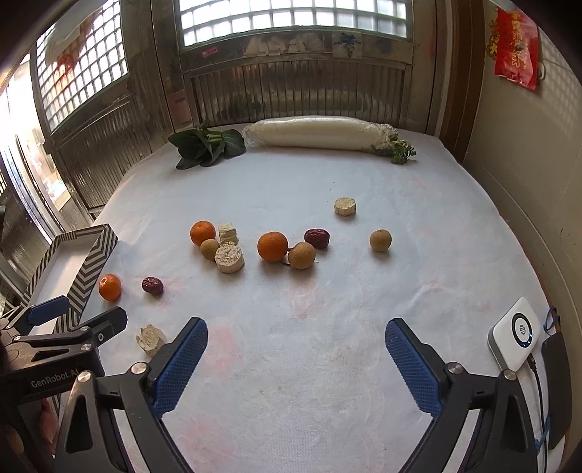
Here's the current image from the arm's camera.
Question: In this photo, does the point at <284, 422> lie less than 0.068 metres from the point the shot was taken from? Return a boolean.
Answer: false

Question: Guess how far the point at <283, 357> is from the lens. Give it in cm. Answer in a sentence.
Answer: The distance between the lens and the point at <283, 357> is 17.5 centimetres.

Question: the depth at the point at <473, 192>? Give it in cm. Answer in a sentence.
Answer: Relative to the camera, the point at <473, 192> sits at a depth of 31.5 centimetres.

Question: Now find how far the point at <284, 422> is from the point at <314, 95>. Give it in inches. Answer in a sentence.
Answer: Measured in 3D, the distance from the point at <314, 95> to the point at <284, 422> is 26.8 inches.

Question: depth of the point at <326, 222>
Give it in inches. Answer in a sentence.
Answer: The camera is separated from the point at <326, 222> by 10.9 inches.

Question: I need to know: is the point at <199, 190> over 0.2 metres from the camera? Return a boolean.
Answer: true

